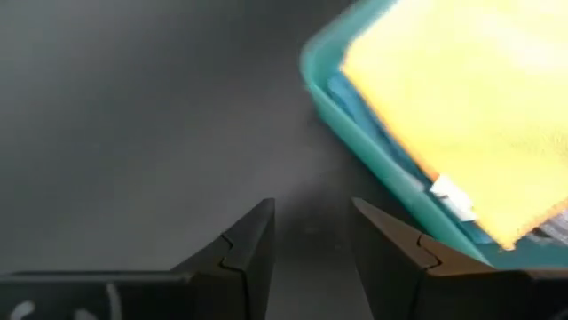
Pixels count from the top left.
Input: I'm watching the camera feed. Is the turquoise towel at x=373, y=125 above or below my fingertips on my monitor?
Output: above
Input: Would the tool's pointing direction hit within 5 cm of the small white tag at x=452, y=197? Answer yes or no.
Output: no
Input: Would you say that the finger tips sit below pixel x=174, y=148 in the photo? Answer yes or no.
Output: yes
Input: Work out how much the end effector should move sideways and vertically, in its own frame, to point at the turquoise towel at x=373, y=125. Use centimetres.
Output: 3.8 cm to the right; 2.0 cm up
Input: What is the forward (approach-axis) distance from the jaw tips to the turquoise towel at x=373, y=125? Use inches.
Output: 2.4 in
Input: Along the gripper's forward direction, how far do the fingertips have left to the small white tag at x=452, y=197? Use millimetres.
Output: 35 mm
